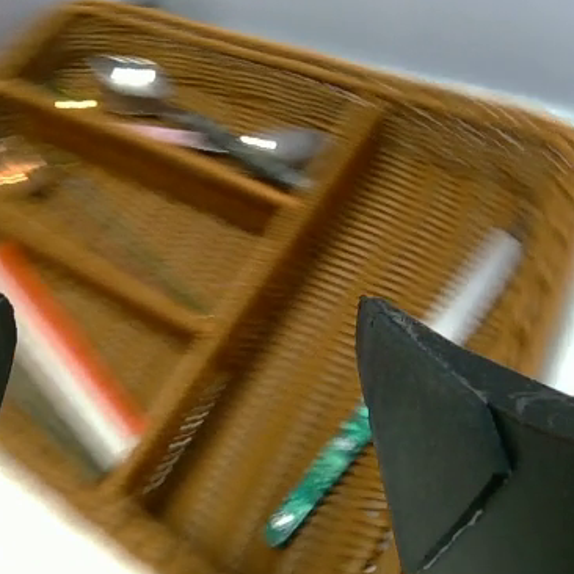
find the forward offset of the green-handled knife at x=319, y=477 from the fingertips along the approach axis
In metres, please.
~0.017 metres

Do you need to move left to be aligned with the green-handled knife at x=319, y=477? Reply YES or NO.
NO

